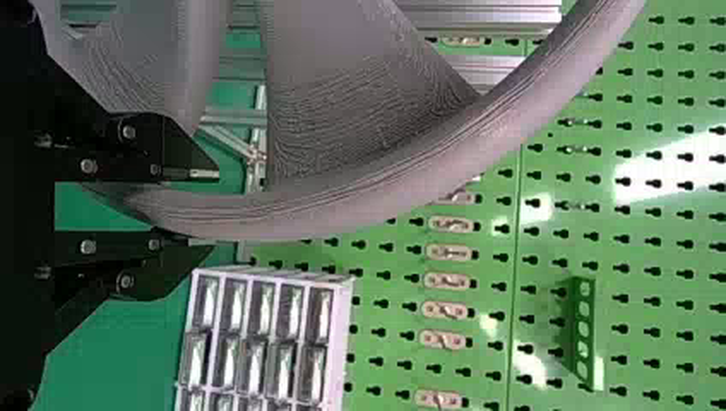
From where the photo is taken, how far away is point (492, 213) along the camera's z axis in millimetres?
650

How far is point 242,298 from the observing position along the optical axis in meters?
0.526

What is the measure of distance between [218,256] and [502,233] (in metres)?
0.490

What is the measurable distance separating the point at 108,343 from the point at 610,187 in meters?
0.766

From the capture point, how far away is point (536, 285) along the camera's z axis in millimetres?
629

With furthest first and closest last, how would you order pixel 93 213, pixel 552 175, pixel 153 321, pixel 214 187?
pixel 552 175
pixel 214 187
pixel 153 321
pixel 93 213

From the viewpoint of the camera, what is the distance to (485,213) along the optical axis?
65.1 cm

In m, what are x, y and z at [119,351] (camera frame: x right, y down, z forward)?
(-0.281, 0.163, 0.417)

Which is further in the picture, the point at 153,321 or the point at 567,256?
the point at 567,256

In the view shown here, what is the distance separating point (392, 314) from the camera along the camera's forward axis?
2.119 ft

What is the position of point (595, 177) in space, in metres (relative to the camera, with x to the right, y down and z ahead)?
(0.403, -0.056, 0.644)

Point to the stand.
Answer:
(505,17)

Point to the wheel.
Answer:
(341, 202)

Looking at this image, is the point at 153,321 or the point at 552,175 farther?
the point at 552,175

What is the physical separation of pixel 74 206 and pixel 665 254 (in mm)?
828

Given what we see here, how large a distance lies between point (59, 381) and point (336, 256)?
0.409 metres

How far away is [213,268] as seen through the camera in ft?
1.865

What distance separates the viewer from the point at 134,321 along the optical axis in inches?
17.24

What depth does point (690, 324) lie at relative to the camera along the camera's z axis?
1.956ft
